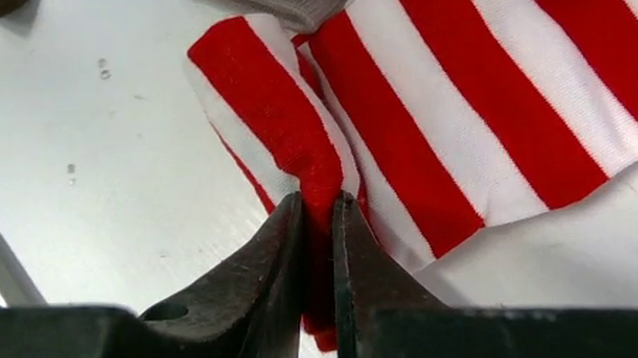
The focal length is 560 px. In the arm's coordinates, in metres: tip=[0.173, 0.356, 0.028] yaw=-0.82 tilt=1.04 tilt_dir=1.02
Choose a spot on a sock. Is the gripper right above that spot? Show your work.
Sock: pixel (590, 3)
Spot straight below the gripper: (350, 209)
Offset right in the picture ≈ 0.068 m
Offset up in the picture ≈ 0.052 m
Picture right, in the arm's axes = (cos(yaw), sin(yaw)) = (cos(-0.82), sin(-0.82)) = (0.682, -0.731)
Picture up, in the arm's axes = (-sin(yaw), cos(yaw)) = (0.731, 0.682)
Move = offset right × picture right + offset up × picture up = 0.068 × (0.682, -0.731) + 0.052 × (0.731, 0.682) = (0.084, -0.014) m
Target = tip + move = (0.173, 0.356) + (0.084, -0.014) = (0.257, 0.342) m
Length of the move = √(0.084² + (-0.014)²) = 0.085 m
Lined up (within 0.02 m)? 0.085 ≥ 0.02, so no
